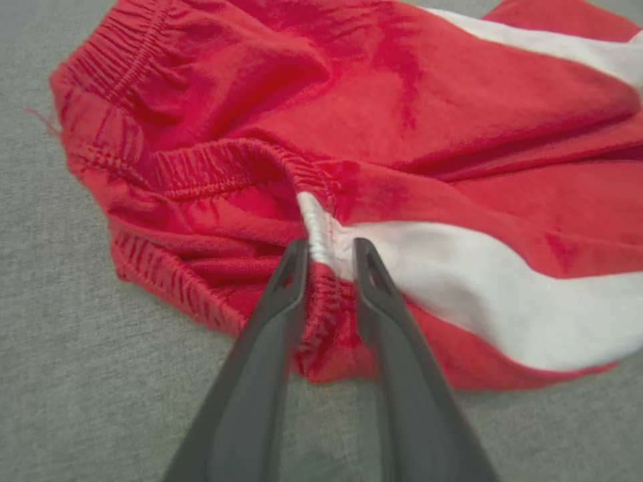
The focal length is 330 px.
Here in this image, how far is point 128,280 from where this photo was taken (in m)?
0.115

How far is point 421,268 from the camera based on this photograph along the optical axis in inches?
3.89

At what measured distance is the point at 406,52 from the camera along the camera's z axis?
0.134 m

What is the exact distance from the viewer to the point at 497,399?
0.370 ft

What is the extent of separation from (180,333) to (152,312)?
0.013m

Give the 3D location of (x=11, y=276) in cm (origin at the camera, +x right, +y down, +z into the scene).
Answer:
(-11.6, 1.3, 11.7)

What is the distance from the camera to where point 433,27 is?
0.439ft

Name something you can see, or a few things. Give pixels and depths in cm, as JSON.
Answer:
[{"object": "garment", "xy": [427, 134], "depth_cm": 12.3}]

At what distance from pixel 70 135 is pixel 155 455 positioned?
10.5cm

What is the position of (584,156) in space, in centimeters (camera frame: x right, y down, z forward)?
(11.6, -3.7, 13.9)

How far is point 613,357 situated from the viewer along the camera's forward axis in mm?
100

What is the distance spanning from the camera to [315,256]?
9.9cm

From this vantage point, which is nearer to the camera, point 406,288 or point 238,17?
point 406,288

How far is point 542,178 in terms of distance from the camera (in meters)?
0.135

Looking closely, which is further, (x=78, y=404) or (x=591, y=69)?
(x=591, y=69)

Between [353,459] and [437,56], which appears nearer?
[353,459]

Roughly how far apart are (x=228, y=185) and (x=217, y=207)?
0.033ft

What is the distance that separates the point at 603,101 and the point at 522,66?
35mm
